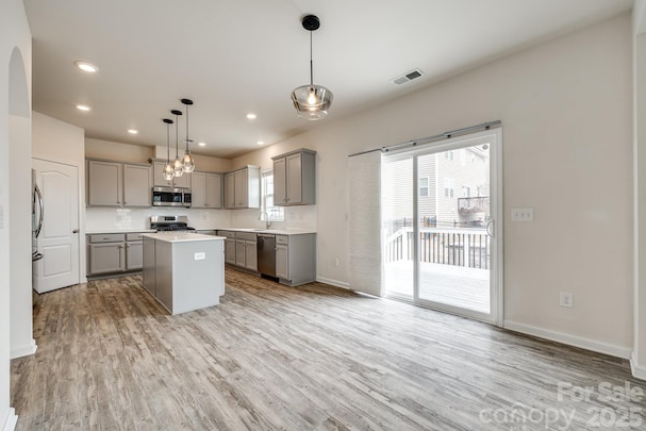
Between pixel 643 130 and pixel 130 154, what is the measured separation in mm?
7863

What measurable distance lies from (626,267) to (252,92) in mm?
4212

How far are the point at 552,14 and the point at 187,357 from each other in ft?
13.5

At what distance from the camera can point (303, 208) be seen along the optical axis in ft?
17.9

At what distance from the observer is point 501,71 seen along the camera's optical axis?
9.59 feet

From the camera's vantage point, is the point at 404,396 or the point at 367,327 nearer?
the point at 404,396

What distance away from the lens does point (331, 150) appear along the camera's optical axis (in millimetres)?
4864

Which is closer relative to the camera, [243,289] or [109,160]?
[243,289]

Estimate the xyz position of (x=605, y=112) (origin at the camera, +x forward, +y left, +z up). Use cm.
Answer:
(237, -237, 86)

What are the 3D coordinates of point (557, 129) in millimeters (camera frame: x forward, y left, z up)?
(2595, -2148, 787)

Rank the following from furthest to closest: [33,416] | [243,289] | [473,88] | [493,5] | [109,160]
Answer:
[109,160] > [243,289] > [473,88] > [493,5] > [33,416]

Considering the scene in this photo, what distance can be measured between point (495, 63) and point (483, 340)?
2788 millimetres

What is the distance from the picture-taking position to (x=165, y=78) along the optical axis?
11.1 ft

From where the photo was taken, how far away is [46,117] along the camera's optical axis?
458cm

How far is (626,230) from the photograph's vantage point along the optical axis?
2278mm

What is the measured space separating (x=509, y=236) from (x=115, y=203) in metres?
6.72

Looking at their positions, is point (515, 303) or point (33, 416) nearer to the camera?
point (33, 416)

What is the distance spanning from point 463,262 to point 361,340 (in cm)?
153

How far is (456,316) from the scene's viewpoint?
10.7 ft

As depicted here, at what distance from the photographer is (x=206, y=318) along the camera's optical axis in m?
3.32

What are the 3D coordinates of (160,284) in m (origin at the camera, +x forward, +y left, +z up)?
(3.90, 2.21, -0.94)

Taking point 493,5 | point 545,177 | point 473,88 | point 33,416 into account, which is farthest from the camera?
point 473,88

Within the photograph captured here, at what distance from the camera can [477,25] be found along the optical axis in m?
2.43
